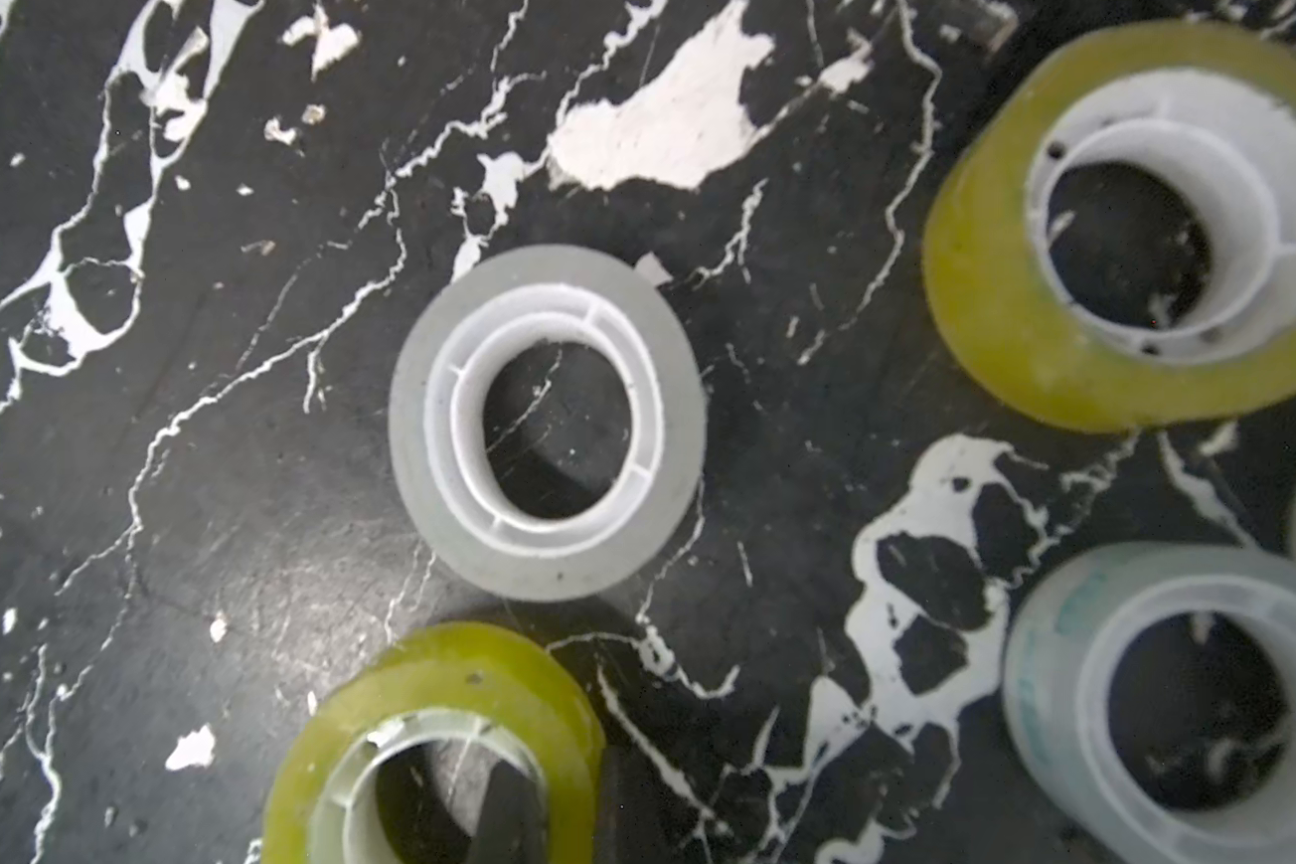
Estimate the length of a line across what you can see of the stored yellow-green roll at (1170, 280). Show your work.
Actual size ≈ 4.9 cm
Edges: (1135, 24), (1189, 419)
Apparent size = √((1189 - 1135)² + (419 - 24)²) = 399 px
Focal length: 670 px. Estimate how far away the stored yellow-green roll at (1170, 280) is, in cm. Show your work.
Distance from the camera = focal length × actual size / apparent size = 670 × 4.9 / 399 = 8.2 cm
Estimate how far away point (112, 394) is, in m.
0.127
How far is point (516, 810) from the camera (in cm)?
8.1
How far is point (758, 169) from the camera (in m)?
0.113
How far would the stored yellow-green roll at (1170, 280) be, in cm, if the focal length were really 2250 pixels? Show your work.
Distance from the camera = focal length × actual size / apparent size = 2250 × 4.9 / 399 = 27.6 cm
